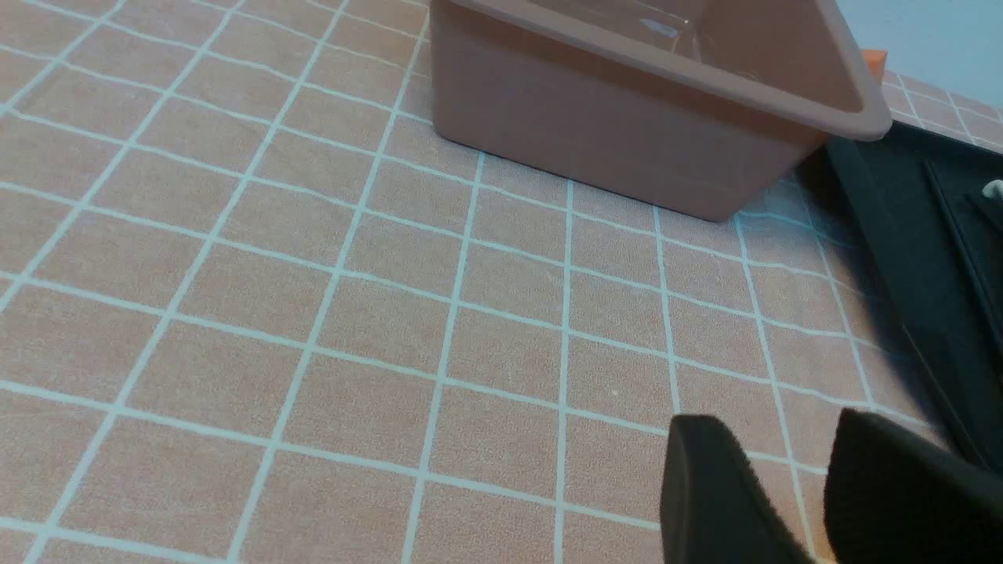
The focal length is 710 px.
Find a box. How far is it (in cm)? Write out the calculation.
Position in the image: (628, 134)
Opposite edges: (434, 110), (888, 110)
Apparent span = 888 − 434 = 454 px
Actual span ≈ 20.7 cm
Depth = focal length × actual span ÷ apparent span = 710 × 20.7 ÷ 454 = 32.4 cm
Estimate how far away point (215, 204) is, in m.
0.284
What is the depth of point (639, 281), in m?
0.329
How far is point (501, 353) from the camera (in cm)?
27.5
